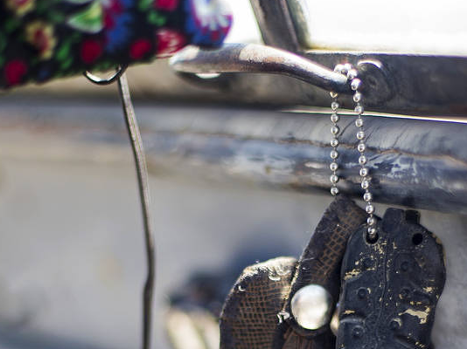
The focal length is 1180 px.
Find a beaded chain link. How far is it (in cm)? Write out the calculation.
Location: (360, 145)
Opposite edges: (342, 65), (368, 238)
Apparent size = sqrt((368 - 342)**2 + (238 - 65)**2) = 175 px
True size ~ 4.5 cm
Distance from the camera = focal length * true size / apparent size = 1180 * 4.5 / 175 = 30.3 cm
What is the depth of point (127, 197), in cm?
44.1
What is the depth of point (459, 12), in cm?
31.0
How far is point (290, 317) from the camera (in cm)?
29.9
